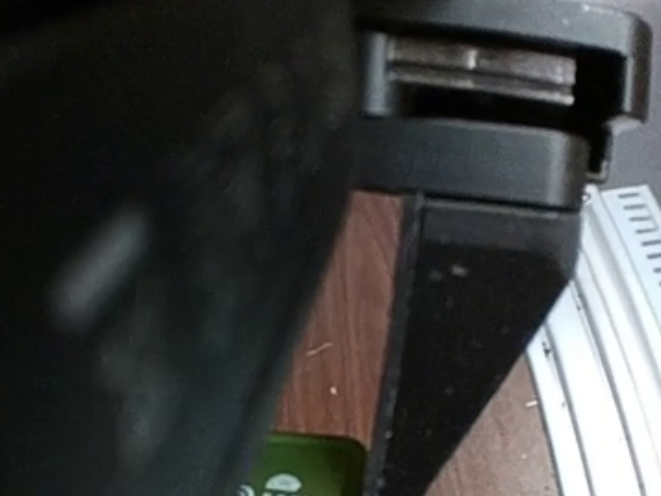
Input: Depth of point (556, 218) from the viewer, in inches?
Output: Around 2.8in.
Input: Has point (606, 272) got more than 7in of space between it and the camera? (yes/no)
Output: Yes.
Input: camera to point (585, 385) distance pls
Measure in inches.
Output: Looks like 13.6in.
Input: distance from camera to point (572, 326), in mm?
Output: Approximately 371mm.
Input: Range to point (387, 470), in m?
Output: 0.088m or so.
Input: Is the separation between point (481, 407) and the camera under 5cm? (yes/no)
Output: No.
